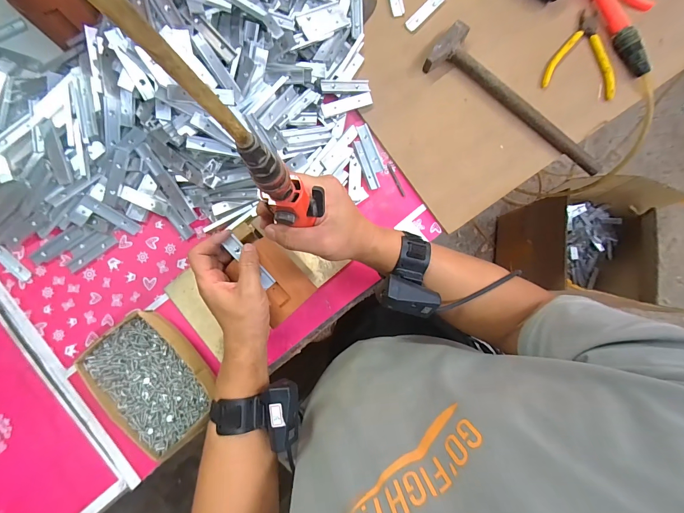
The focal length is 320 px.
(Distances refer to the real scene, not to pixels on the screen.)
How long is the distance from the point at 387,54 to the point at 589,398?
508 mm

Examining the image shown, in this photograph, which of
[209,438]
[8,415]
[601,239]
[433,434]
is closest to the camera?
[433,434]

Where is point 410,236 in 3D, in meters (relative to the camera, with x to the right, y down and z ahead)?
(0.082, -0.024, 0.381)

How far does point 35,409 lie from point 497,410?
0.59 m

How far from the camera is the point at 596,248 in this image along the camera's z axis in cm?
99.5

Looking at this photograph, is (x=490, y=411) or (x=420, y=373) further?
(x=420, y=373)

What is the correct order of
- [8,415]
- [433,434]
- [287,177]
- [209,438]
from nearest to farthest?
[287,177]
[433,434]
[209,438]
[8,415]

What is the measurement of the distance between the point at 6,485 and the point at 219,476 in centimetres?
36.3

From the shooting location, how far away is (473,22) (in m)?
0.51

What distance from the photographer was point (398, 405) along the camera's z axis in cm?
34.0

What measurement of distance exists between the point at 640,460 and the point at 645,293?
39.05 inches

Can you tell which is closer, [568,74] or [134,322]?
[134,322]

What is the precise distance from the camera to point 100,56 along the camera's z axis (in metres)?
0.41

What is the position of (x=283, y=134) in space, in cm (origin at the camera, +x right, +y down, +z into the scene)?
(-8.3, -17.5, 45.7)

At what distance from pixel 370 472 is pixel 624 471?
0.585 feet

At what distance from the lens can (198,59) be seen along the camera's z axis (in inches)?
15.63

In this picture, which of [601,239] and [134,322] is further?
[601,239]

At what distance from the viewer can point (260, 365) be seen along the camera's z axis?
37.4 cm

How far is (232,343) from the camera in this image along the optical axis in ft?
1.19

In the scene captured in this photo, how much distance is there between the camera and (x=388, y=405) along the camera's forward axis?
34.7 cm

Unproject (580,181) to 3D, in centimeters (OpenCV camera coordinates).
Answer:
(60.3, -18.9, 80.7)

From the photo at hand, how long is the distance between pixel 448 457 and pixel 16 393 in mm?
579

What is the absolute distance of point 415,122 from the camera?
1.636 feet
